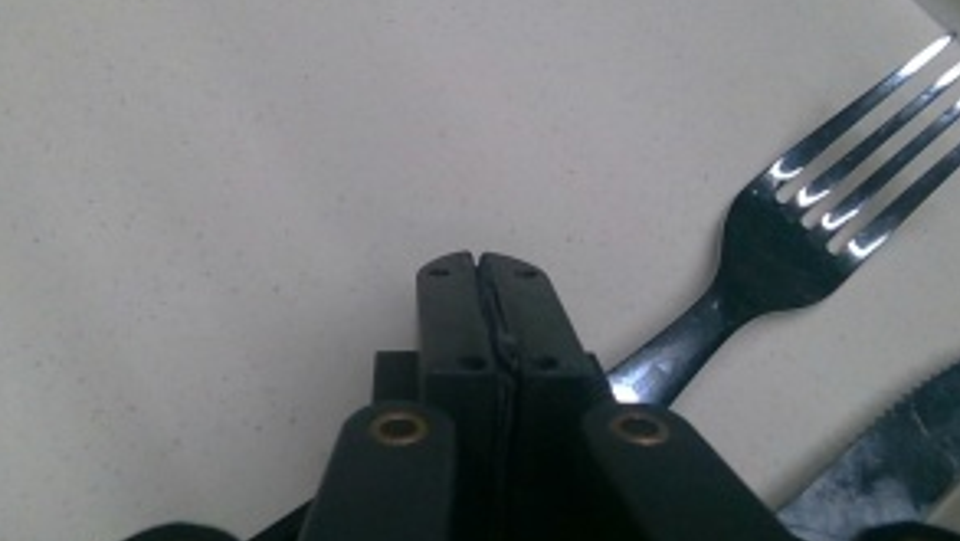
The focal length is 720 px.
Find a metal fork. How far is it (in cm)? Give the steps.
Pixel: (781, 273)
Endpoints: (756, 177), (847, 276)
Apparent span = sqrt((847 - 756)^2 + (276 - 177)^2) = 134 px
Actual span ≈ 2.4 cm
Distance from the camera = focal length * actual span / apparent span = 720 * 2.4 / 134 = 12.9 cm
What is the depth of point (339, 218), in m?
0.119
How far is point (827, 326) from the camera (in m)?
0.126
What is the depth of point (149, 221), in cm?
11.3
